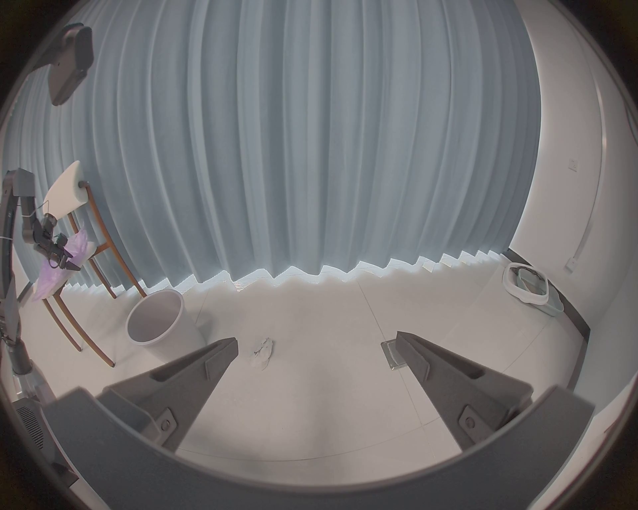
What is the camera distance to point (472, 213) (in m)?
0.824

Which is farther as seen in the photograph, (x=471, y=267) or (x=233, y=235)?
(x=471, y=267)

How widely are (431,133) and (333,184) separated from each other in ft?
1.693

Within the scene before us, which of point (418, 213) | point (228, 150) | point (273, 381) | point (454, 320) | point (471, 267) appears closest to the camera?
point (273, 381)

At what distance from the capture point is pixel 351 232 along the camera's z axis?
2.601 ft

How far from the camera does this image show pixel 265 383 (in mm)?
471

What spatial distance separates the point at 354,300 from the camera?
0.785 meters

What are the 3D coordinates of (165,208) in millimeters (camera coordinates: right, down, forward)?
(-742, -232, 637)

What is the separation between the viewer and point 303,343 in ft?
1.983

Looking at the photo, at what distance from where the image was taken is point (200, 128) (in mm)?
438

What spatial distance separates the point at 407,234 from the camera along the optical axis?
34.73 inches

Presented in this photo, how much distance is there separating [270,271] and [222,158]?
56.8 centimetres

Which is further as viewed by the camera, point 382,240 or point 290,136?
point 382,240

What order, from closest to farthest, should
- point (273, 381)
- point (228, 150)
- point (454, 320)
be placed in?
point (273, 381), point (228, 150), point (454, 320)

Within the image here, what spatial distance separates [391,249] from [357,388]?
2.262ft

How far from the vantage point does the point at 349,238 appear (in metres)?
0.817

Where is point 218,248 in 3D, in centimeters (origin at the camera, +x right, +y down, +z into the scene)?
(-52.0, -4.0, 80.7)

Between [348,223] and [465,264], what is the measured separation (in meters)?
0.972

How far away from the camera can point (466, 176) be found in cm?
68.3

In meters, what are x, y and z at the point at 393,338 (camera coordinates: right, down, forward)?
(0.284, 0.316, 0.598)

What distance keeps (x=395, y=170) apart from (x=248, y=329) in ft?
3.043

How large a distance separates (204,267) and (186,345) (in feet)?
1.513

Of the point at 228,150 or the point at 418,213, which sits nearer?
the point at 228,150
